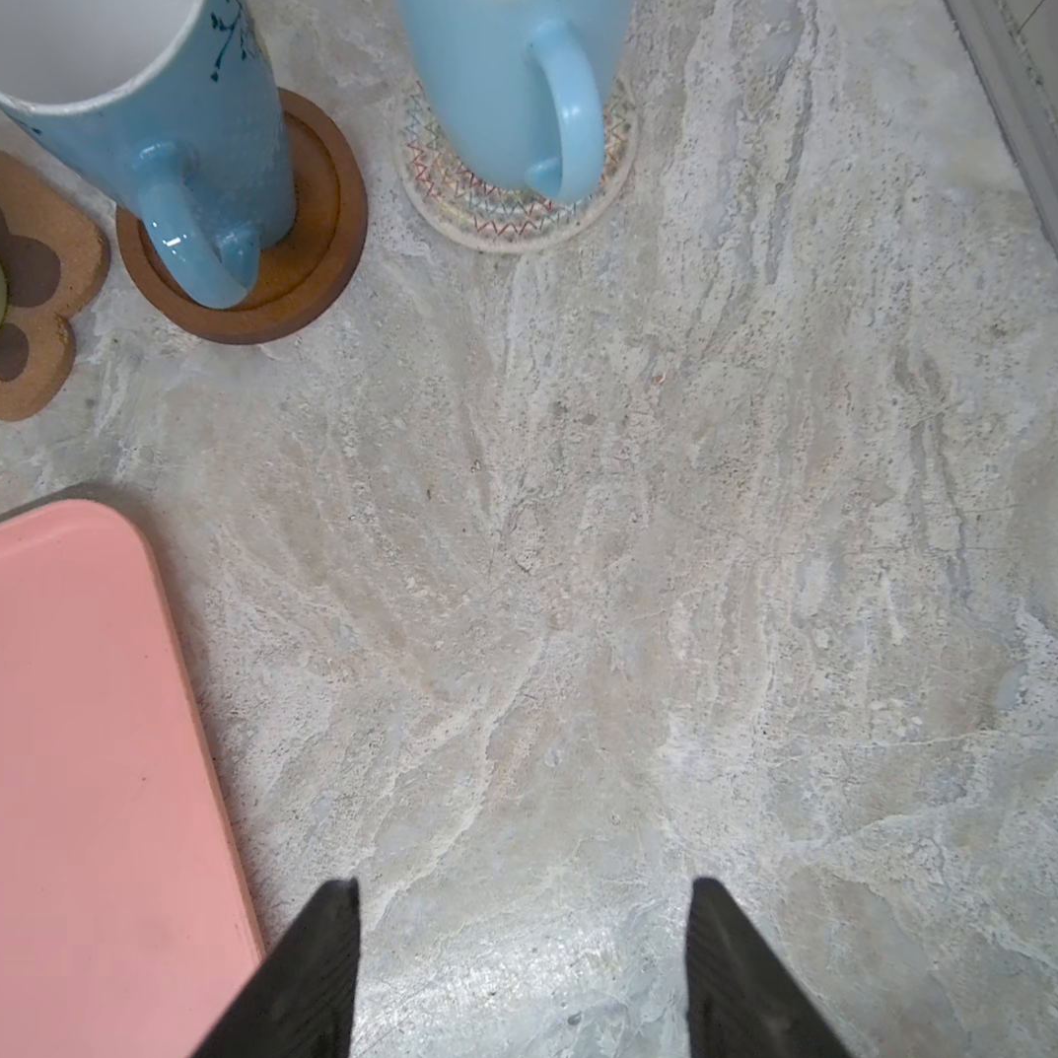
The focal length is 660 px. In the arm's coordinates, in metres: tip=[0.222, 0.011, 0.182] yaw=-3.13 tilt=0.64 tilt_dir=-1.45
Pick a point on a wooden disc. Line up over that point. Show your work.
Wooden disc: at (307, 266)
Where the gripper would land: (534, 753)
Offset right in the picture: about -0.096 m
Offset up in the picture: about 0.190 m
Picture right, in the arm's axes = (cos(yaw), sin(yaw)) = (cos(-3.13), sin(-3.13)) = (-1.000, -0.012)
Picture up, in the arm's axes = (-sin(yaw), cos(yaw)) = (0.012, -1.000)
Move = offset right * picture right + offset up * picture up = -0.096 * (-1.000, -0.012) + 0.190 * (0.012, -1.000) = (0.098, -0.189) m
Goal = tip + move = (0.222, 0.011) + (0.098, -0.189) = (0.320, -0.178) m
Length of the move = sqrt(0.098^2 + (-0.189)^2) = 0.213 m
Lined up before moving (within 0.02 m)? 0.213 >= 0.02, so no
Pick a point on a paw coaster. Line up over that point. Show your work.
Paw coaster: at (43, 238)
Where the gripper would land: (534, 753)
Offset right in the picture: about -0.218 m
Offset up in the picture: about 0.210 m
Picture right, in the arm's axes = (cos(yaw), sin(yaw)) = (cos(-3.13), sin(-3.13)) = (-1.000, -0.012)
Picture up, in the arm's axes = (-sin(yaw), cos(yaw)) = (0.012, -1.000)
Move = offset right * picture right + offset up * picture up = -0.218 * (-1.000, -0.012) + 0.210 * (0.012, -1.000) = (0.221, -0.207) m
Goal = tip + move = (0.222, 0.011) + (0.221, -0.207) = (0.443, -0.196) m
Length of the move = sqrt(0.221^2 + (-0.207)^2) = 0.303 m
Lined up before moving (within 0.02 m)? 0.303 >= 0.02, so no
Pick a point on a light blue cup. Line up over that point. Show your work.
Light blue cup: at (97, 16)
Where the gripper would land: (534, 753)
Offset right in the picture: about -0.143 m
Offset up in the picture: about 0.236 m
Picture right, in the arm's axes = (cos(yaw), sin(yaw)) = (cos(-3.13), sin(-3.13)) = (-1.000, -0.012)
Picture up, in the arm's axes = (-sin(yaw), cos(yaw)) = (0.012, -1.000)
Move = offset right * picture right + offset up * picture up = -0.143 * (-1.000, -0.012) + 0.236 * (0.012, -1.000) = (0.146, -0.234) m
Goal = tip + move = (0.222, 0.011) + (0.146, -0.234) = (0.368, -0.223) m
Length of the move = sqrt(0.146^2 + (-0.234)^2) = 0.276 m
Lined up before moving (within 0.02 m)? 0.276 >= 0.02, so no
